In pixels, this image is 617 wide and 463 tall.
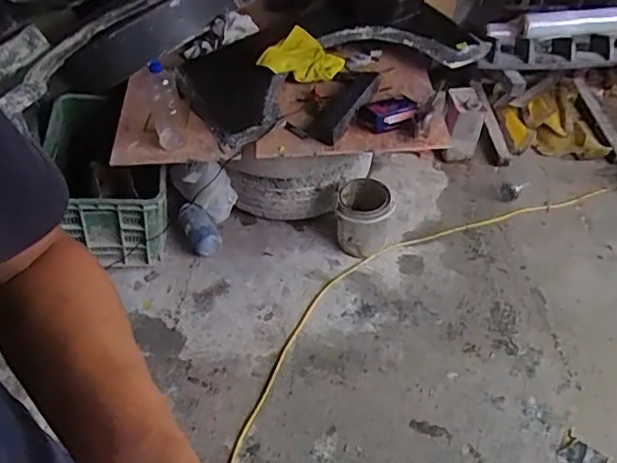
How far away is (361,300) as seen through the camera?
173.0 centimetres

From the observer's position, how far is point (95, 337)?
1.183ft

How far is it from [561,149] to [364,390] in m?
1.275

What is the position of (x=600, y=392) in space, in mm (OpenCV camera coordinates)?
(812, 446, 1524)

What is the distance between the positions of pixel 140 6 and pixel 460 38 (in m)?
1.072

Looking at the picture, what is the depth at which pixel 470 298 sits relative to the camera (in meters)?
1.720

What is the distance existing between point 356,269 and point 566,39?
1.254 metres

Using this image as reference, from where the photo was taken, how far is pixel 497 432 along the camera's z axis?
4.770ft

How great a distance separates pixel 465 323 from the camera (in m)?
1.656

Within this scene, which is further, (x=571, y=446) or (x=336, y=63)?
(x=336, y=63)

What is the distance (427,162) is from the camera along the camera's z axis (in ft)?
7.060

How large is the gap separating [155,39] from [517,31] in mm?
1373

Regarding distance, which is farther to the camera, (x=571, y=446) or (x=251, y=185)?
(x=251, y=185)

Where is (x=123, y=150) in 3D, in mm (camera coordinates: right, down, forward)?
(-538, -235, 1596)

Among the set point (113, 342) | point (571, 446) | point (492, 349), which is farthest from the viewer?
point (492, 349)

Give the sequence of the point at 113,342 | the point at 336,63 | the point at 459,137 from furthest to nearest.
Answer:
the point at 459,137 > the point at 336,63 > the point at 113,342

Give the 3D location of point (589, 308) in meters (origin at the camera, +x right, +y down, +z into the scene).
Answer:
(0.865, 0.235, 1.689)

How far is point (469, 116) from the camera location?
80.43 inches

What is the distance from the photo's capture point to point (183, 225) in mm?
1903

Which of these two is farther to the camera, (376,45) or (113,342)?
(376,45)

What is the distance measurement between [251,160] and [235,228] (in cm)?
28.4

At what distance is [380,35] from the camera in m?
1.878

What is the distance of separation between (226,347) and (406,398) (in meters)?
0.537
